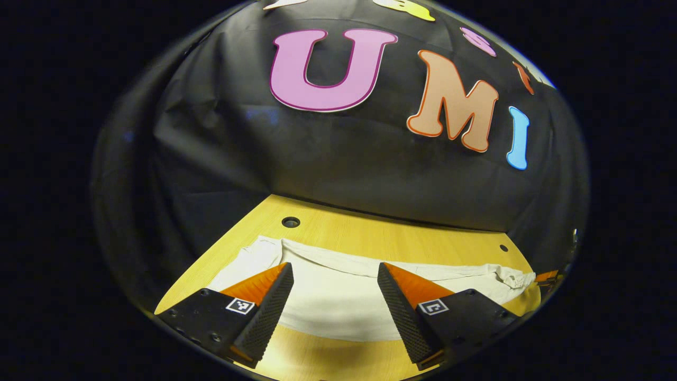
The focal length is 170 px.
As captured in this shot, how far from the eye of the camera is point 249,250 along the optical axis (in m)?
0.340

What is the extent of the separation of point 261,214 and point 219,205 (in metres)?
0.202

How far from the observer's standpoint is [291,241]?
1.256 ft

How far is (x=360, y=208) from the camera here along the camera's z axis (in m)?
0.535

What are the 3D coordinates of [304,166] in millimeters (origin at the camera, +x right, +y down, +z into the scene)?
(-96, -90, 482)

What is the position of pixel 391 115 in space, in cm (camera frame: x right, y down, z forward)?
(12.8, -21.2, 35.2)

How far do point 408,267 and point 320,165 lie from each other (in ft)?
1.264

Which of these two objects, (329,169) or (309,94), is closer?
(309,94)

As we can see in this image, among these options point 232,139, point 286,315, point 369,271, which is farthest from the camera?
point 232,139

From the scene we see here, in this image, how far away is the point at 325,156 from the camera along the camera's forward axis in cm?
45.2

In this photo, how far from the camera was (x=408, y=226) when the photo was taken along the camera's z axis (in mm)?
526

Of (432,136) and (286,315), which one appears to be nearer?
(286,315)

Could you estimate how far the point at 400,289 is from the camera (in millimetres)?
94

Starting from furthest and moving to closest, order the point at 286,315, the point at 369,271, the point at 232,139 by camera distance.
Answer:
the point at 232,139 → the point at 369,271 → the point at 286,315

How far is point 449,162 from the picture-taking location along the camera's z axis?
386 mm

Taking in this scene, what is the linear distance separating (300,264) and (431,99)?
53.2cm

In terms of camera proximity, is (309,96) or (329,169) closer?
(309,96)

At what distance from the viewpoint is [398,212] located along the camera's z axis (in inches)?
20.25

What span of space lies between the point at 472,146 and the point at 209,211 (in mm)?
890

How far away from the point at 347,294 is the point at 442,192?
0.410 metres

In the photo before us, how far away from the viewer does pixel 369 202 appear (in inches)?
20.33

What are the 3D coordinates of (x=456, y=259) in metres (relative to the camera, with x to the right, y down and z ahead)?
(0.359, 0.224, 0.381)

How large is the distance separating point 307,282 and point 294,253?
9.1 centimetres
